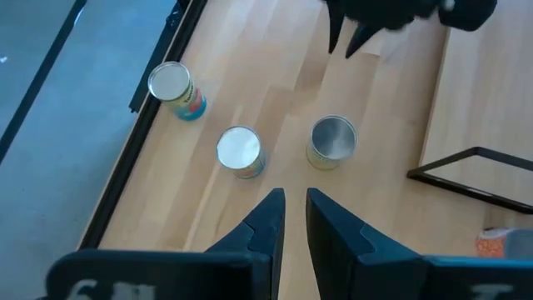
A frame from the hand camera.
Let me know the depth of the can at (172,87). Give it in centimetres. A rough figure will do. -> Around 44 centimetres
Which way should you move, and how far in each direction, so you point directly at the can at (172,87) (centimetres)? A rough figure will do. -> 17 centimetres left, 1 centimetre up
